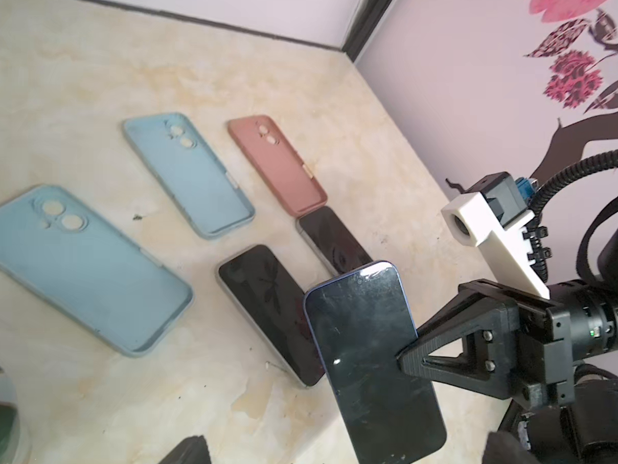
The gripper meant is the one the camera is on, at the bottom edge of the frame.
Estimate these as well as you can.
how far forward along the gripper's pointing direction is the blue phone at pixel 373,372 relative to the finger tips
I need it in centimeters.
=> 12.6 centimetres
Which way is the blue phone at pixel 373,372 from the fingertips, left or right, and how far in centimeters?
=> right by 2.4 centimetres
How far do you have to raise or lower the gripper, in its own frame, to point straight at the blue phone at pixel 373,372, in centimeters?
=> down by 9.1 centimetres
